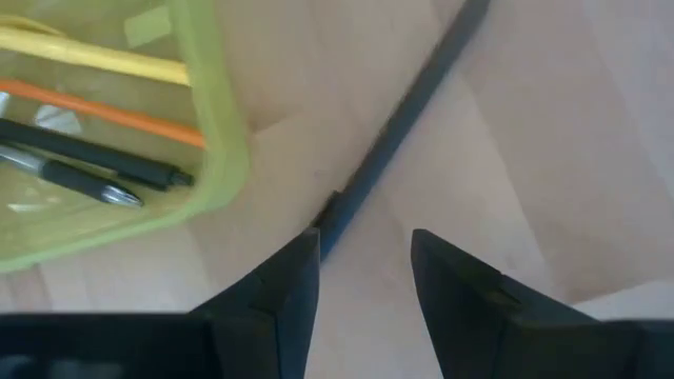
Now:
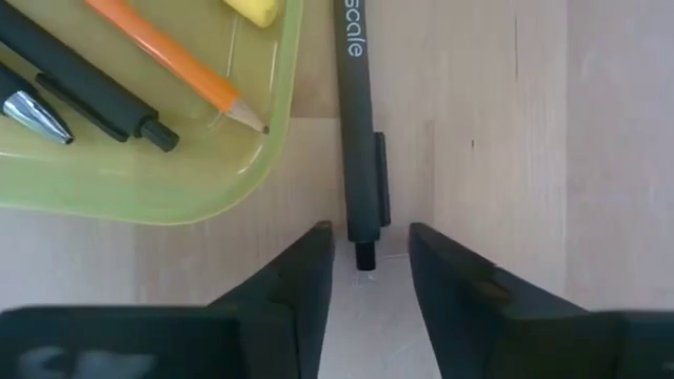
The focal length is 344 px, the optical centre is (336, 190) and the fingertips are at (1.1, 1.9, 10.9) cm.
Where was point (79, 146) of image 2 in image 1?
[148, 205]
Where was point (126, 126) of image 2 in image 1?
[163, 181]
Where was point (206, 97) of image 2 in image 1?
[192, 145]
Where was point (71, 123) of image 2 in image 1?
[140, 194]
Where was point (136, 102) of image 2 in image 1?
[165, 166]
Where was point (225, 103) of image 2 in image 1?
[200, 143]
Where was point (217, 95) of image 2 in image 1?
[194, 141]
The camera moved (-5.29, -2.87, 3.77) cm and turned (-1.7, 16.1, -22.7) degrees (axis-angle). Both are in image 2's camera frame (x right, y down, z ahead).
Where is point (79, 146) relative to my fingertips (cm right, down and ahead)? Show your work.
In image 1: (148, 205)
Lens distortion: small
With the camera's turn undone = (148, 205) rotated by (1.7, -16.1, 22.7) degrees = (11, 84)
Parallax in x = 11 - 79 = -68 px
Pixels from centre = 11 - 336 = -325 px
Depth = (focal length · move right - pixels from centre · move ahead) / parallax = (344 · (-5.29) - (-325) · 3.77) / (-68) = (-1819.76 - (-1225.25)) / (-68) = -594.51 / (-68) = 8.7 cm
Right of the camera = (x - centre x) · depth / focal length = (79 - 336) · 8.7 / 344 = -6.5 cm
Down from the camera = (y - centre y) · depth / focal length = (146 - 190) · 8.7 / 344 = -1.1 cm
Offset = (right, down, depth) - fingertips = (-6.5, -1.1, 8.7) - (1.1, 1.9, 10.9) = (-7.6, -3.0, -2.2) cm
Would closing now pinch that exact spot? no
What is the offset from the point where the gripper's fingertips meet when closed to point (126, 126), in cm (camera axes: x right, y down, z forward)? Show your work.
In image 1: (163, 181)
Lens distortion: small
With the camera's turn undone = (163, 181) rotated by (1.7, -16.1, 22.7) degrees = (44, 66)
Parallax in x = 44 - 126 = -82 px
Pixels from centre = 44 - 336 = -292 px
Depth = (focal length · move right - pixels from centre · move ahead) / parallax = (344 · (-5.29) - (-292) · 3.77) / (-82) = (-1819.76 - (-1100.84)) / (-82) = -718.92 / (-82) = 8.8 cm
Right of the camera = (x - centre x) · depth / focal length = (126 - 336) · 8.8 / 344 = -5.4 cm
Down from the camera = (y - centre y) · depth / focal length = (126 - 190) · 8.8 / 344 = -1.6 cm
Offset = (right, down, depth) - fingertips = (-5.4, -1.6, 8.8) - (1.1, 1.9, 10.9) = (-6.5, -3.5, -2.1) cm
Would closing now pinch that exact spot? no
